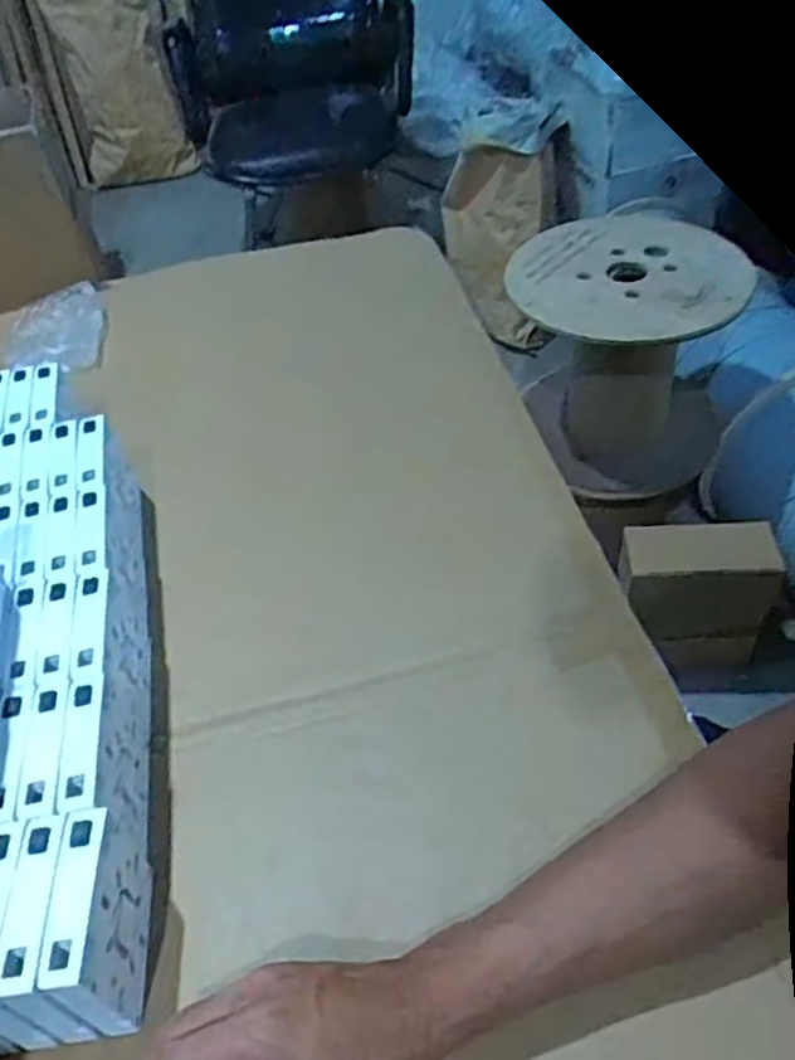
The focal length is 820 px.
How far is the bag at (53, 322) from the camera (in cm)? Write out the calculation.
Endpoints: (6, 333), (106, 333)
True span: about 10.7 cm
Span in pixels = 106 - 6 = 100 px
Depth = focal length * true span / span in pixels = 820 * 10.7 / 100 = 87.7 cm
